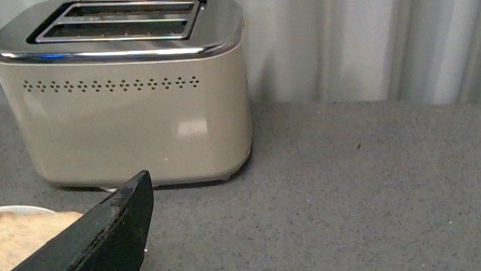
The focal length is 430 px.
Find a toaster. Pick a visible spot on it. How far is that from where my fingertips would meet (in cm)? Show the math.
Where the fingertips would meet: pixel (318, 182), depth ≈ 10.0 cm
Toaster: pixel (125, 85), depth ≈ 41.2 cm
Ahead = object depth - fingertip depth = 41.2 - 10.0 = 31.2 cm
Right of the fingertips ≈ -16.1 cm
Down from the fingertips ≈ -2.3 cm
Total distance = √(ahead² + right² + down²) = √(31.2² + (-16.1)² + (-2.3)²) = 35.2 cm
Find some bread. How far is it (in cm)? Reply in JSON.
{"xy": [29, 234], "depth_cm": 31.3}
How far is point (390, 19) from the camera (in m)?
0.585
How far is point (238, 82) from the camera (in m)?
0.452
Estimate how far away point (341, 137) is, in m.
0.574
